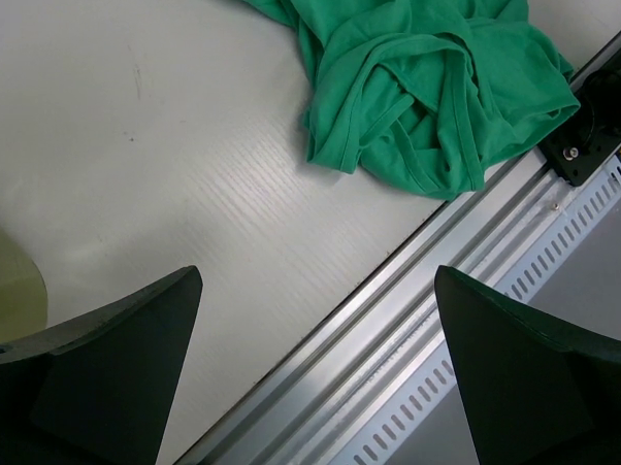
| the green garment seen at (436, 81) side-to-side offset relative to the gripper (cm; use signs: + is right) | +9.6 |
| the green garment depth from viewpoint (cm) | 32.9 |
